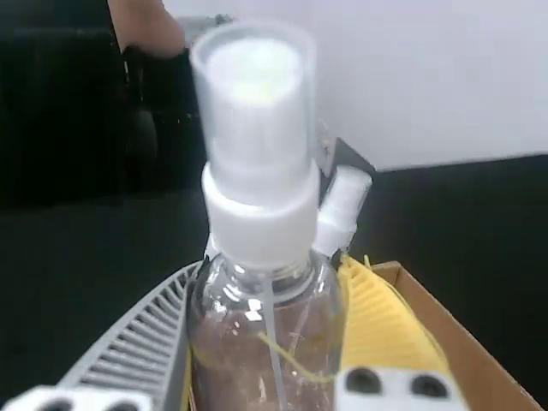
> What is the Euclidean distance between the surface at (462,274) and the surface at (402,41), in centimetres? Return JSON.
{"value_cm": 103.8}
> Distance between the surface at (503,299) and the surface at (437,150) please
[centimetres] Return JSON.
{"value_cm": 84.5}
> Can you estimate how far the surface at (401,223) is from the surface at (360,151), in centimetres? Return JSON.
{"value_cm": 116.7}
